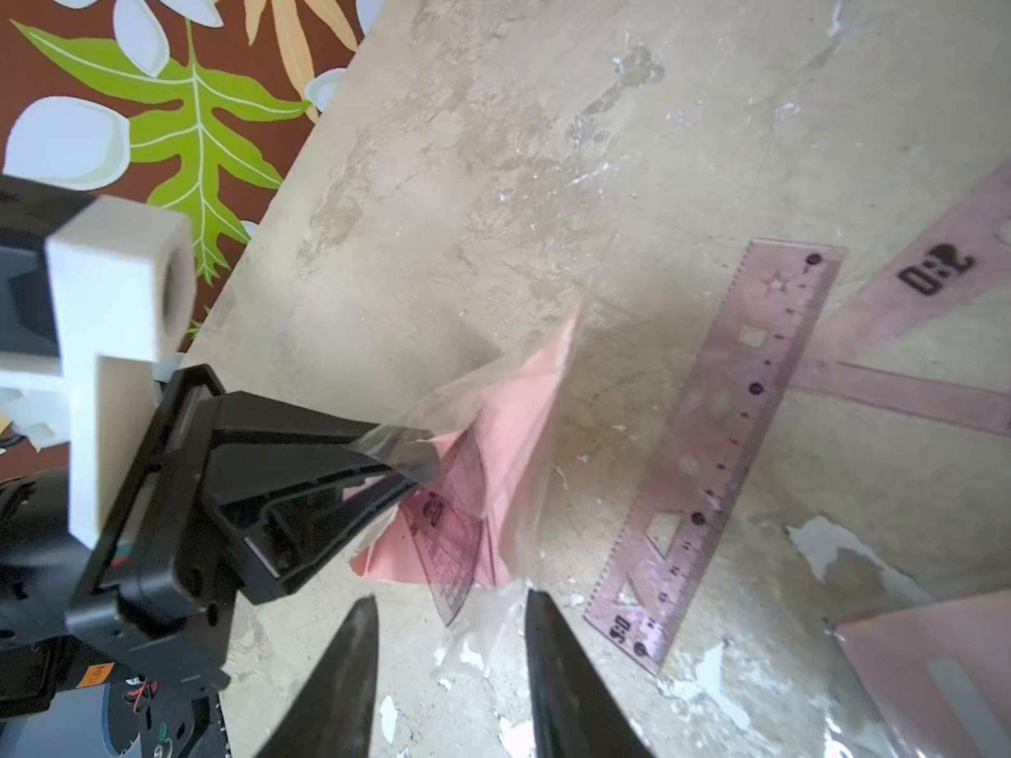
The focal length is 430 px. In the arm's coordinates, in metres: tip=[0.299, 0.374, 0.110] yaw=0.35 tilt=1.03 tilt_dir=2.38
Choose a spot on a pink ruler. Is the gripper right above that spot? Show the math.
Pink ruler: at (950, 254)
Spot straight below the gripper: (597, 603)
Error right in the picture ≈ 0.128 m
Error up in the picture ≈ 0.099 m
Picture right, in the arm's axes = (cos(yaw), sin(yaw)) = (cos(0.35), sin(0.35)) = (0.939, 0.343)
Picture up, in the arm's axes = (-sin(yaw), cos(yaw)) = (-0.343, 0.939)
Move = error right × picture right + error up × picture up = 0.128 × (0.939, 0.343) + 0.099 × (-0.343, 0.939) = (0.086, 0.137) m
Target = tip + move = (0.299, 0.374) + (0.086, 0.137) = (0.385, 0.511) m
Distance to move = √(0.086² + 0.137²) = 0.162 m
Lined up (within 0.02 m)? 0.162 ≥ 0.02, so no
